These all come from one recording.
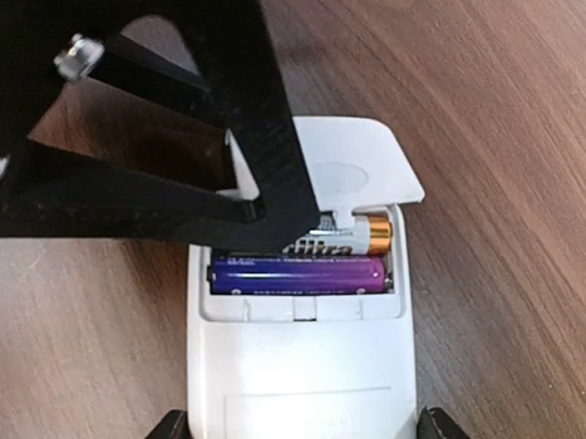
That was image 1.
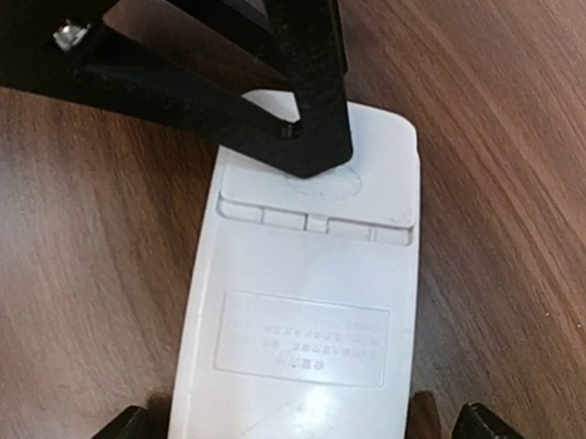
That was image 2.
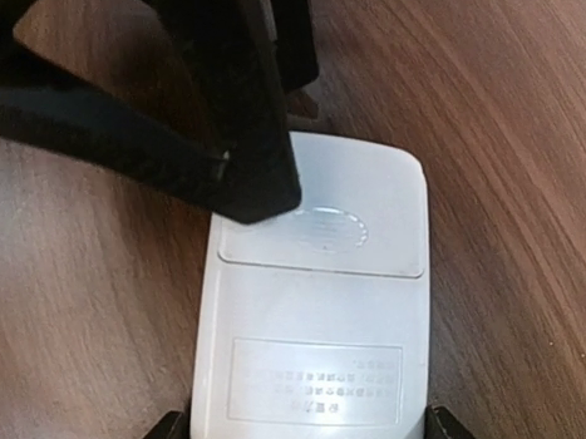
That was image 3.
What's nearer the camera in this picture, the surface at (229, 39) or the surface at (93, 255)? The surface at (229, 39)
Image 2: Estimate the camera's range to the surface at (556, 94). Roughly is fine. Approximately 15 centimetres
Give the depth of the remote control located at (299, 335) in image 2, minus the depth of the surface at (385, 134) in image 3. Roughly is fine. -4 centimetres
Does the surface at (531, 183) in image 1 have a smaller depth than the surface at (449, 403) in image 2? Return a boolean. False
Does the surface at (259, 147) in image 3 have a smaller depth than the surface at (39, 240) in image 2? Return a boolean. True
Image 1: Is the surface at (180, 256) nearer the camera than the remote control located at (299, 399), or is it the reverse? The remote control located at (299, 399)
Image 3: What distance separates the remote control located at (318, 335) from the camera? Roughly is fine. Approximately 9 centimetres
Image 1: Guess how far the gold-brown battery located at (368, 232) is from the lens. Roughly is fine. Approximately 10 centimetres
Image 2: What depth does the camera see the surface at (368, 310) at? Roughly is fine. Approximately 9 centimetres
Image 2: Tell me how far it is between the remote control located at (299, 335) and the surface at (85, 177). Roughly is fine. Approximately 8 centimetres
